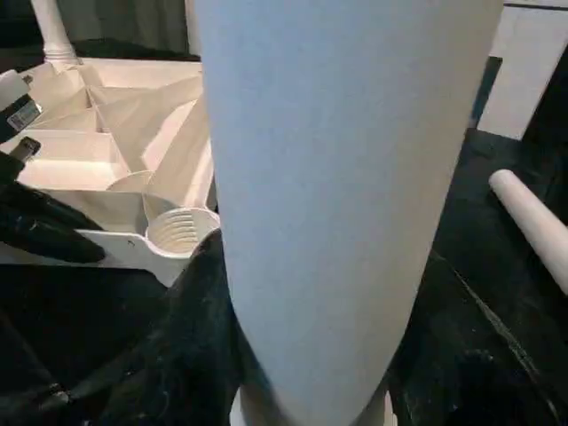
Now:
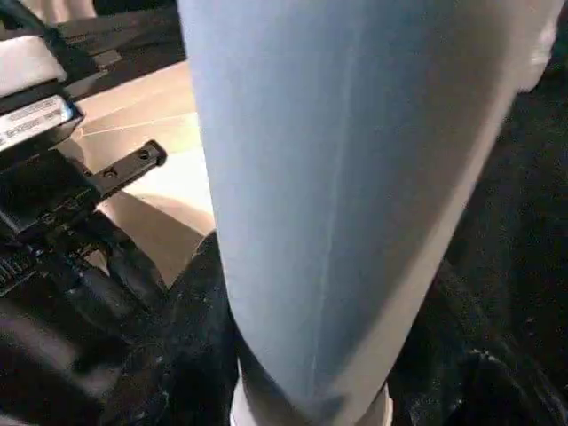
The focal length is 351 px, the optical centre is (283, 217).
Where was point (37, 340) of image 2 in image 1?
out of view
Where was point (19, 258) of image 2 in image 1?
out of view
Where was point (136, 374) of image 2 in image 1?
on the gripper
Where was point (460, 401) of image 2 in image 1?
on the gripper
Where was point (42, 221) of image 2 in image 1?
out of view
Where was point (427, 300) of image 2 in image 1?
on the gripper
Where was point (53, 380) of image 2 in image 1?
out of view
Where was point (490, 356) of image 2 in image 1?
on the gripper
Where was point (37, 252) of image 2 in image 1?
out of view
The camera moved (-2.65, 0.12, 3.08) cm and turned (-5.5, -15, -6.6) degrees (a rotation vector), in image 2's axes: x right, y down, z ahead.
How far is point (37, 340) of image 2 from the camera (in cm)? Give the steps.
Match in image 1: out of view, so can't triangulate
Depth ≈ 17.2 cm
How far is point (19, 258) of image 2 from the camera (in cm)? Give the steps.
Match in image 1: out of view, so can't triangulate
Depth ≈ 16.0 cm
